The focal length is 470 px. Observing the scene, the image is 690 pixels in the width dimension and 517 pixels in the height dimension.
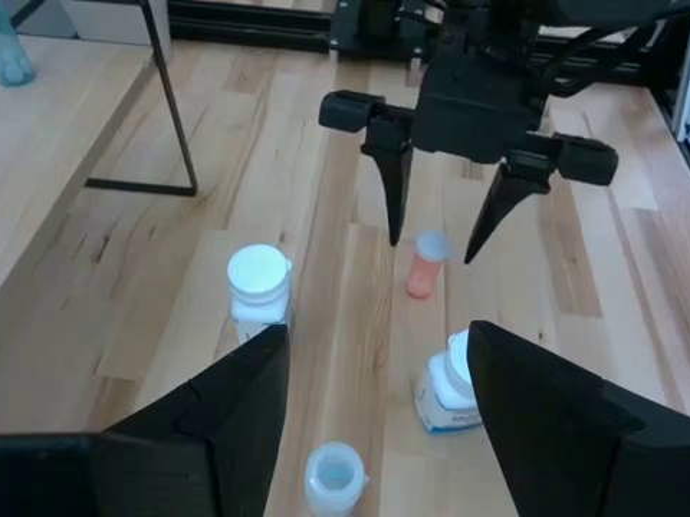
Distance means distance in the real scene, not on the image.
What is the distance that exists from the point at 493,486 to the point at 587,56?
1.884 feet

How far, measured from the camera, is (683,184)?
0.501 meters

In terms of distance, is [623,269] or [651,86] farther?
[651,86]

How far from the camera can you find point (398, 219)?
1.086ft

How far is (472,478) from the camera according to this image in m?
0.306

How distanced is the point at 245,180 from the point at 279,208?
5.4 centimetres

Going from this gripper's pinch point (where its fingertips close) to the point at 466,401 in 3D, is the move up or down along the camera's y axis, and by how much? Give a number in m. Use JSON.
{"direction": "down", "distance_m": 0.064}

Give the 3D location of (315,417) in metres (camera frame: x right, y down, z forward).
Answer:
(-0.021, 0.111, 0.324)

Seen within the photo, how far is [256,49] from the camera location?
0.620m

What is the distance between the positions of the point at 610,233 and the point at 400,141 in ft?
0.890

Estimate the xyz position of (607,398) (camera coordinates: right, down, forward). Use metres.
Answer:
(0.038, 0.021, 0.068)

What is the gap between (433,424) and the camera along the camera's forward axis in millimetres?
310

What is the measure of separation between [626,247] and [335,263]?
0.274m

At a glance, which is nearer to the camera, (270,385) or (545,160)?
(270,385)

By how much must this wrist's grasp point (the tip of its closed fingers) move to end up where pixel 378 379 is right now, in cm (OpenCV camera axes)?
(1.7, 7.0, 23.5)

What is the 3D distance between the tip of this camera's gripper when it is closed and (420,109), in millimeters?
190

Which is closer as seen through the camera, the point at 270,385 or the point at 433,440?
the point at 270,385

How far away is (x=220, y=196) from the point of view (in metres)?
0.449

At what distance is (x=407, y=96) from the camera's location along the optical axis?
0.572 meters

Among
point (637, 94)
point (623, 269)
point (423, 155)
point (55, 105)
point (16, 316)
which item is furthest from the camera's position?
point (637, 94)

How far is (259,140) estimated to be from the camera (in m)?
0.505

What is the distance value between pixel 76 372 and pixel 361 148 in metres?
0.260

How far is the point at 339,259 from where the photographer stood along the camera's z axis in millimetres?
411

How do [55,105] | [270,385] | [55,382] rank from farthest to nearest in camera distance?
[55,382], [55,105], [270,385]

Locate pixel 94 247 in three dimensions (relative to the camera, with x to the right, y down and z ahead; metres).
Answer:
(-0.220, -0.009, 0.401)

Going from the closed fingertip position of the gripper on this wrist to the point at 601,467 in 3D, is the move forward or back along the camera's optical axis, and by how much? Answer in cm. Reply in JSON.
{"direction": "back", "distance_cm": 4.8}

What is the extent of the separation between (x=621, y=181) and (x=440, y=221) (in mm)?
214
